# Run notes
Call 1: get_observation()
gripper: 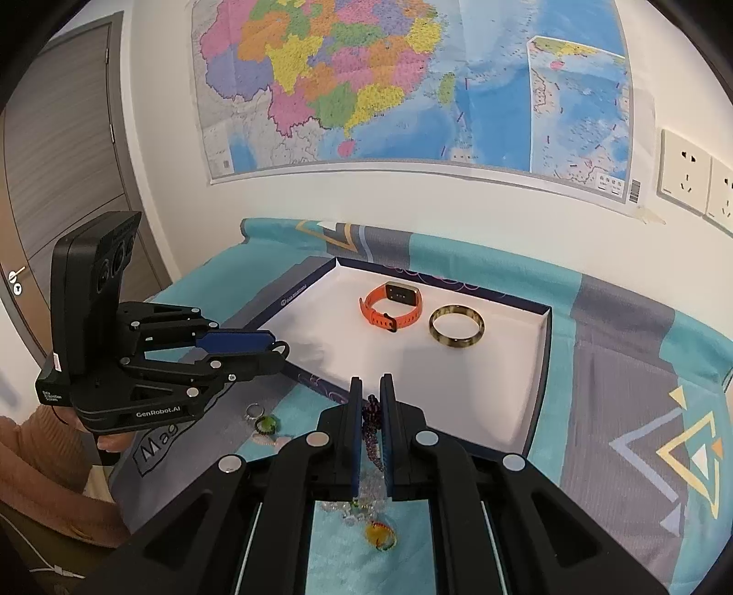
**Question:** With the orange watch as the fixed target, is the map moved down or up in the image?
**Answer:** Down.

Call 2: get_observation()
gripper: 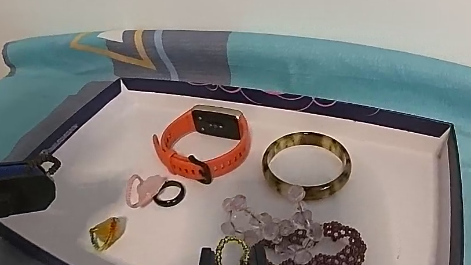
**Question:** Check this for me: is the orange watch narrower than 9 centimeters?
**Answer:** Yep.

